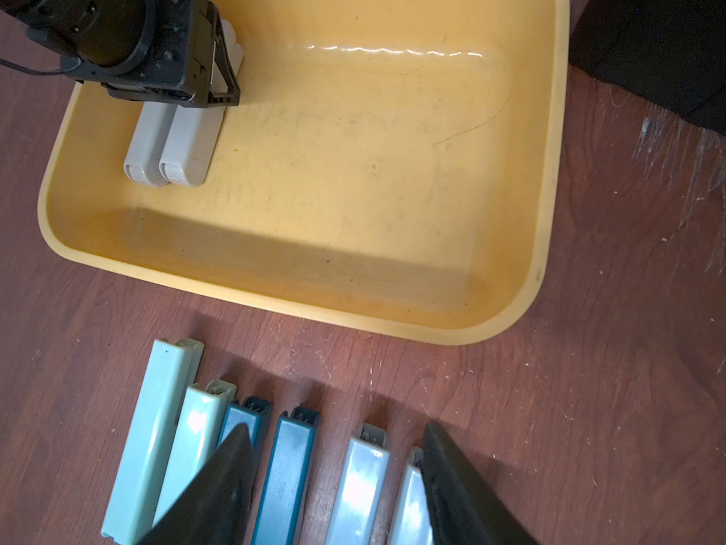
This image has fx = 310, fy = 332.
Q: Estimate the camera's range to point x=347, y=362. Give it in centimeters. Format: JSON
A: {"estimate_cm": 23.9}
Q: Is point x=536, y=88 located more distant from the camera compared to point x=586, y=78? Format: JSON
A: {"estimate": false}
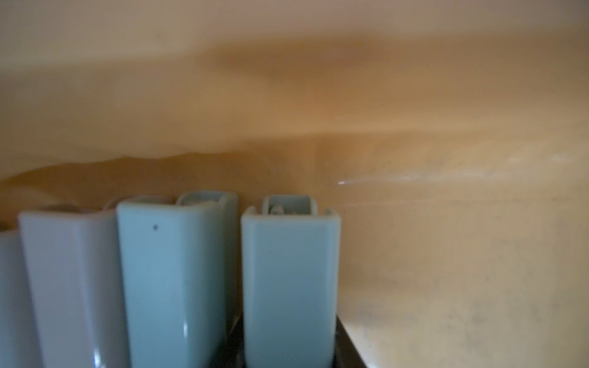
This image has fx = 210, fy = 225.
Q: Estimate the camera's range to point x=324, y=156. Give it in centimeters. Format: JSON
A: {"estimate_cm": 9.5}
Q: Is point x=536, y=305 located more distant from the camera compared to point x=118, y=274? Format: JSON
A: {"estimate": true}
